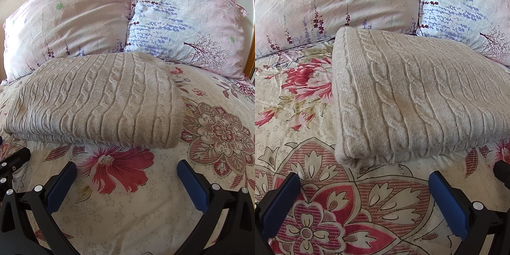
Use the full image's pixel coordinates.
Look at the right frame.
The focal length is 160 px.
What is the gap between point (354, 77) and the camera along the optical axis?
4.46 inches

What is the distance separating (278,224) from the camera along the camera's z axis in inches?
2.36

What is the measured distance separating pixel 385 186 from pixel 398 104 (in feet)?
0.203

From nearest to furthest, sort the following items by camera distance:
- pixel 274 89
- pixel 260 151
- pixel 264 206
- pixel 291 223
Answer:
pixel 264 206, pixel 291 223, pixel 260 151, pixel 274 89

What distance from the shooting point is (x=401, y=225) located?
0.091 metres

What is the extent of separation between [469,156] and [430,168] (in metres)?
0.049

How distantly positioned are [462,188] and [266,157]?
0.585 feet

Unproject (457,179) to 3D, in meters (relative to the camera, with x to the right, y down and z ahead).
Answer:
(0.065, 0.043, 0.117)

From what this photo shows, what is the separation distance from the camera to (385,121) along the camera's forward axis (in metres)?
0.104

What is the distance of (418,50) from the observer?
0.488ft

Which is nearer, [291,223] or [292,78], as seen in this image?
[291,223]

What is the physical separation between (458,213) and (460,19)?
39.1 cm

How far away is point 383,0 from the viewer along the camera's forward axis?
0.769ft

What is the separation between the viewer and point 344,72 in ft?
0.383

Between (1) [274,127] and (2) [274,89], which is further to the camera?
(2) [274,89]

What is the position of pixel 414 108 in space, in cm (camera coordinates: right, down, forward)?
(2.4, -1.5, 11.5)

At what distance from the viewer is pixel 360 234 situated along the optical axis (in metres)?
0.085
